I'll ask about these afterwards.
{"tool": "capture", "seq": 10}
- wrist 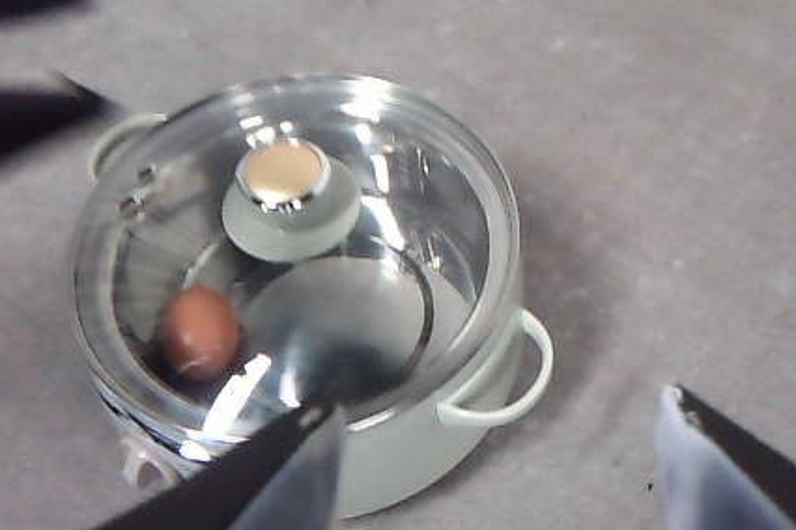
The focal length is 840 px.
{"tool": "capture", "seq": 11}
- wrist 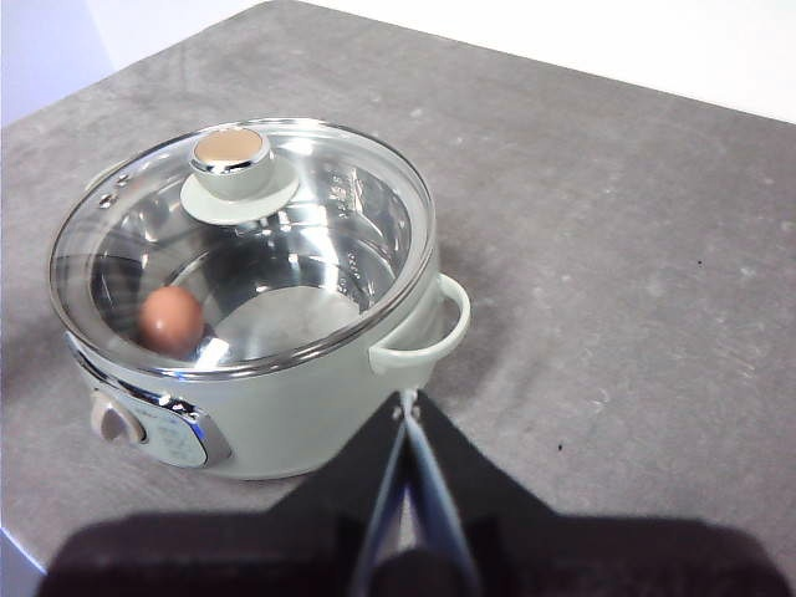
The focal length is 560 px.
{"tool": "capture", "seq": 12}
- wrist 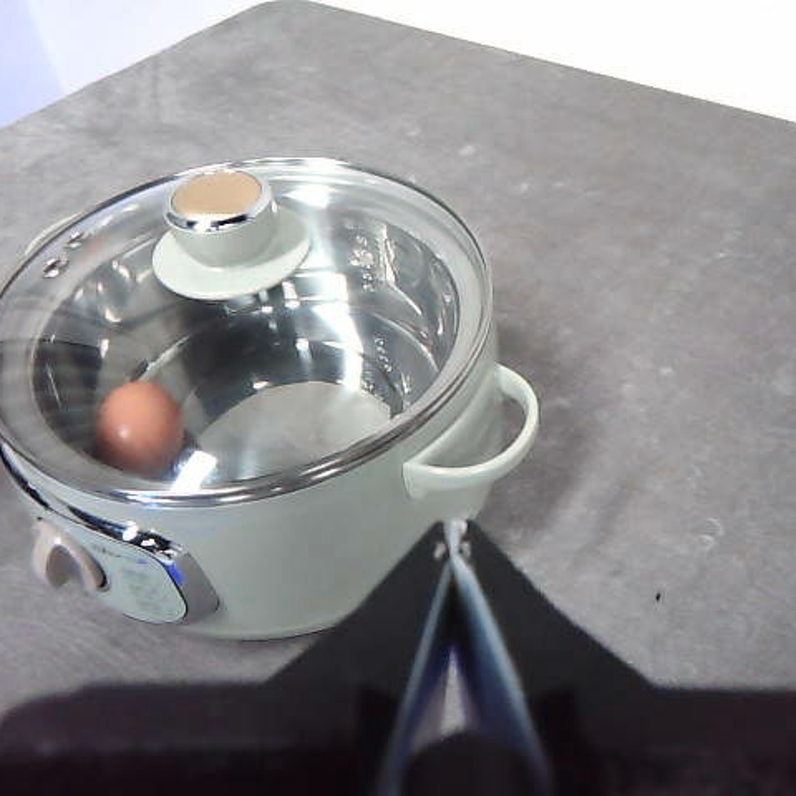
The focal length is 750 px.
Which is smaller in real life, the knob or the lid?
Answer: The knob.
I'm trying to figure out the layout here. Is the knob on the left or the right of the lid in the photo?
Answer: Left.
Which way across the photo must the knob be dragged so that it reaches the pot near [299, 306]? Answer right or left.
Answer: Right.
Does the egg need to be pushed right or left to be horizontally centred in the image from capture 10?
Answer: Right.
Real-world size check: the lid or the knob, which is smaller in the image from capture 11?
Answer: The knob.
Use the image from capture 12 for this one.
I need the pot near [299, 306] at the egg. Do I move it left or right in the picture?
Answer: Left.
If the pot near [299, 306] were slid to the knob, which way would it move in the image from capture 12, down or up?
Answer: Down.
